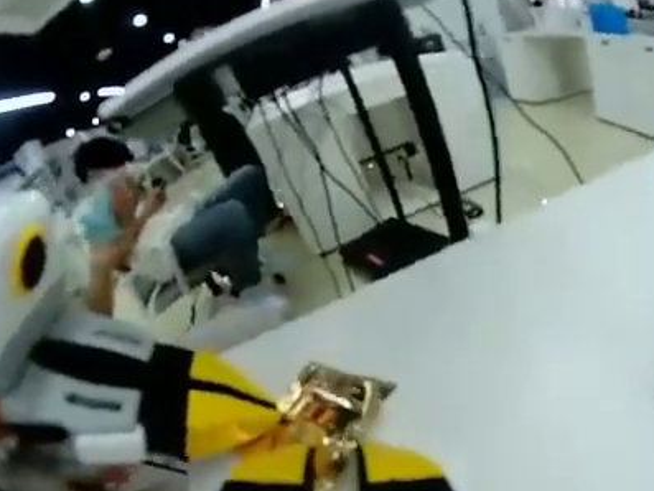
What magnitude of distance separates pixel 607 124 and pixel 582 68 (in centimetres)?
96.0

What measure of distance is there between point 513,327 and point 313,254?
168.7 centimetres

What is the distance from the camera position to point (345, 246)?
1.57 meters

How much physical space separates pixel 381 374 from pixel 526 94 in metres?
3.37

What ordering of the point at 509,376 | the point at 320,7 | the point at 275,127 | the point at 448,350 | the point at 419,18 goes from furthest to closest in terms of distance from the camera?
the point at 419,18 > the point at 275,127 > the point at 320,7 > the point at 448,350 > the point at 509,376

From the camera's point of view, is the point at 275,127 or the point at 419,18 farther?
the point at 419,18

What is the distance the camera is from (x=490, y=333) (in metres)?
0.15

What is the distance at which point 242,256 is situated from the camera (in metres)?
1.23

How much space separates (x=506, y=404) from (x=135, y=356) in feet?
0.57

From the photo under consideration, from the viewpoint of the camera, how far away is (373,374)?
16.1cm

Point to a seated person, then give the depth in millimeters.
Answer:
(214, 239), 1197 millimeters

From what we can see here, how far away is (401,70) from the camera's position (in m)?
0.42

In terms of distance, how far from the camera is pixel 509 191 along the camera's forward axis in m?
1.59

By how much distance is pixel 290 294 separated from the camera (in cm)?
161.3

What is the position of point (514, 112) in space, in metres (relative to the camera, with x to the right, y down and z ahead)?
(1.606, -1.215, 2.541)

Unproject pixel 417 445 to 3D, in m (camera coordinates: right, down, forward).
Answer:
(0.037, 0.081, 0.120)

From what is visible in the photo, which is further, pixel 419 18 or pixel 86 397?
pixel 419 18

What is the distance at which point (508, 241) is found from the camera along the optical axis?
0.20 m

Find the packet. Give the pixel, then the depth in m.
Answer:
[335,402], 0.145 m
